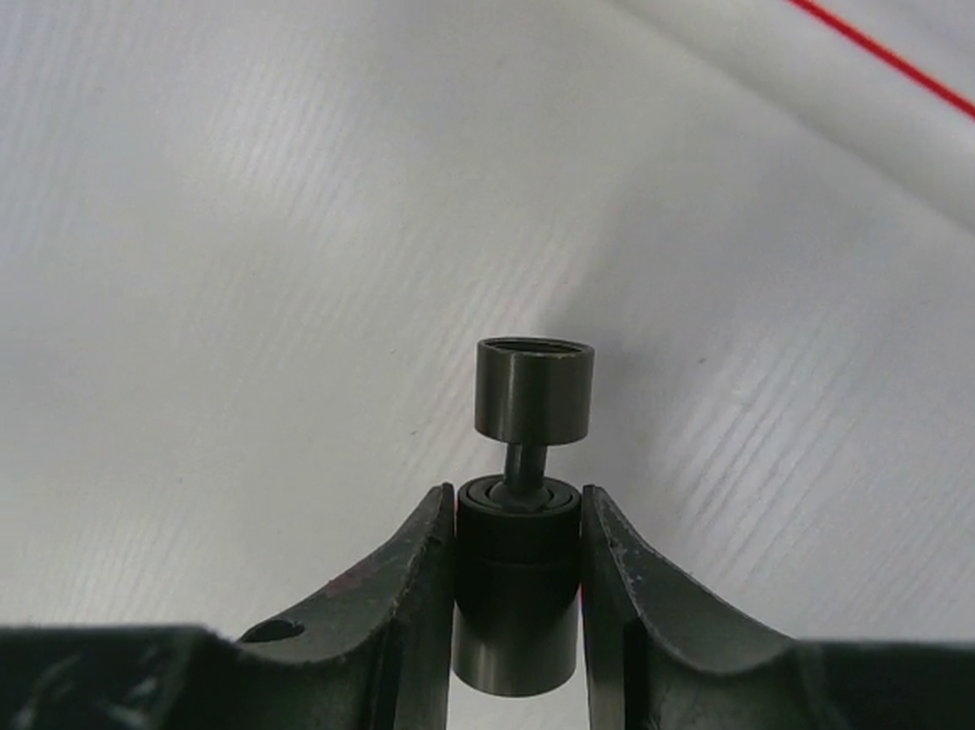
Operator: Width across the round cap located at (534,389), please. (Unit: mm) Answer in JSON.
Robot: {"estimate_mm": 24}
